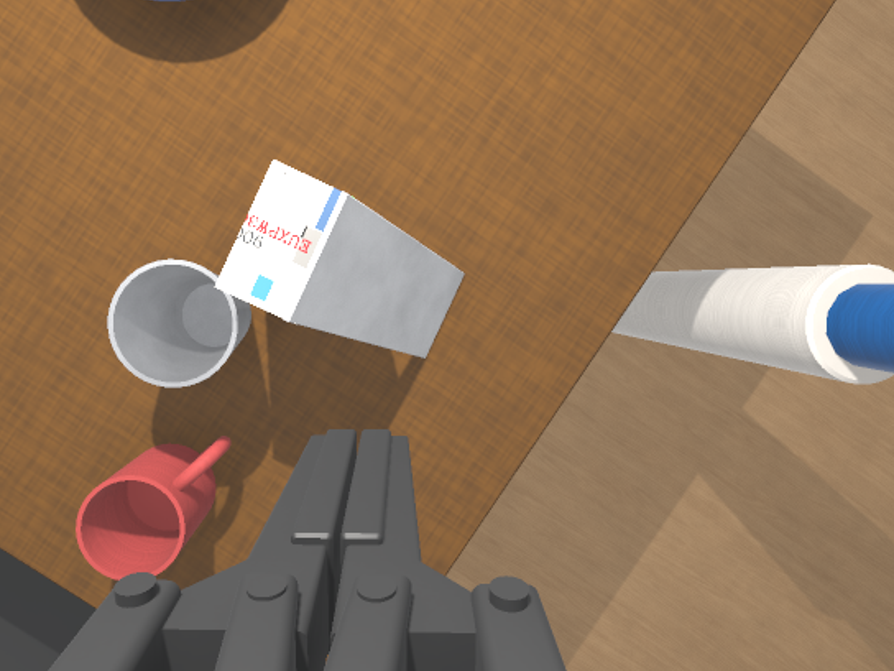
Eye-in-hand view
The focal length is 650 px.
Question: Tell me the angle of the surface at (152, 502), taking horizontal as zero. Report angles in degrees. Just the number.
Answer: 0

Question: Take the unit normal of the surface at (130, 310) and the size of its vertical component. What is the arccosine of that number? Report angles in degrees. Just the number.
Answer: 83

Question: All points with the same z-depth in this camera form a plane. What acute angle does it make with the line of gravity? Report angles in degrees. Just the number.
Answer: 82

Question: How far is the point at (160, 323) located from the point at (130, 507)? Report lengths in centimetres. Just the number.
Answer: 14.7

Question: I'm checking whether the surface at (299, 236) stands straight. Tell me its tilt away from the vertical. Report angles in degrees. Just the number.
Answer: 90

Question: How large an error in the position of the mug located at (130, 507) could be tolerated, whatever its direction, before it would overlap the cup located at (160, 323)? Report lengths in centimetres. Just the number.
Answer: 5.1

